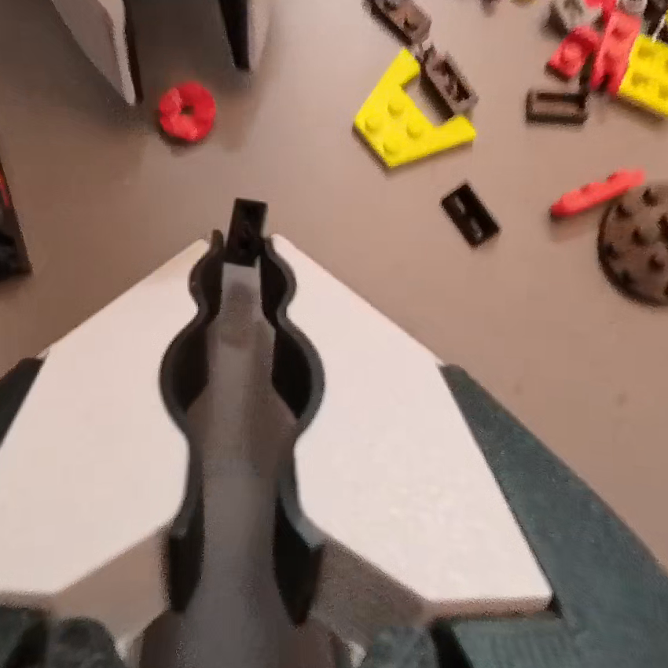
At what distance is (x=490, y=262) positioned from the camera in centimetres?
17.8

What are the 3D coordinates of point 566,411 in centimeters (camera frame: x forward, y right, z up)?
(17.7, 5.8, -1.9)

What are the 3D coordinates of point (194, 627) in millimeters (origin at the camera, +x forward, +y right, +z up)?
(161, -36, -73)

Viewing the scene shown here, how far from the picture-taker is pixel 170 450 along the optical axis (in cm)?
7.9

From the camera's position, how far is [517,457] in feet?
0.277

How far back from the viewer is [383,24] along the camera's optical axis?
180 millimetres

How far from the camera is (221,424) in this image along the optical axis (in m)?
0.166

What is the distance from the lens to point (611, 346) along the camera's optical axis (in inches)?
7.06

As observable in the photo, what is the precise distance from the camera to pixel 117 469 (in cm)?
7.5

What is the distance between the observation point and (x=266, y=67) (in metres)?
0.176

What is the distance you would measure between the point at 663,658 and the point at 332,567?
0.104 feet

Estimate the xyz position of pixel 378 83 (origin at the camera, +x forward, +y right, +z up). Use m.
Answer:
(0.175, 0.011, 0.070)

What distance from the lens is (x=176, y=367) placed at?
9.6 cm
